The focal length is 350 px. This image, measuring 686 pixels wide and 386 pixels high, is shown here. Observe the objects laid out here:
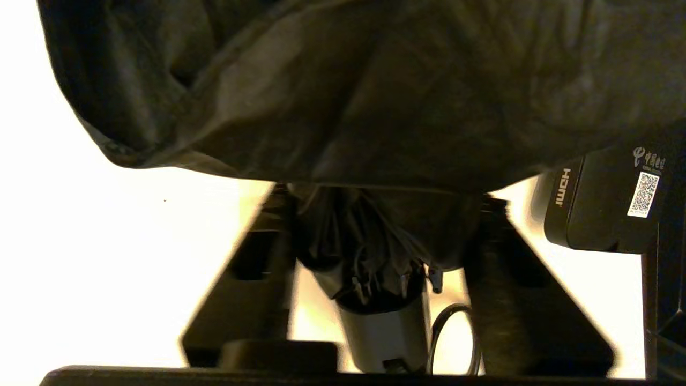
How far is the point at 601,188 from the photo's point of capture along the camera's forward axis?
0.626 ft

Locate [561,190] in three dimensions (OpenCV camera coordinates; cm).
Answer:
(12.1, -0.2, 19.1)

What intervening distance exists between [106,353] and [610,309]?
366 millimetres

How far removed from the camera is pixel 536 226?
21.9 cm

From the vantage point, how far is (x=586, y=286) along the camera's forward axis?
265 millimetres

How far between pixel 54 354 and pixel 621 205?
317 millimetres

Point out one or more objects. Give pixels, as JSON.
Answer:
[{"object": "handle", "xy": [383, 335]}]

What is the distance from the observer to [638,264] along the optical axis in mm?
289

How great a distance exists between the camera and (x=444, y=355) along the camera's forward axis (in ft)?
0.69

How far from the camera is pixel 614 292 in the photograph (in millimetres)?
285

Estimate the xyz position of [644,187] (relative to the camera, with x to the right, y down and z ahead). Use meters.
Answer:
(0.178, -0.004, 0.202)

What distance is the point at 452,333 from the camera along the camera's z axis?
20.7cm

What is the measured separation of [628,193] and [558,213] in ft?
0.15

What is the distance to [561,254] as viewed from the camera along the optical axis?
9.30 inches
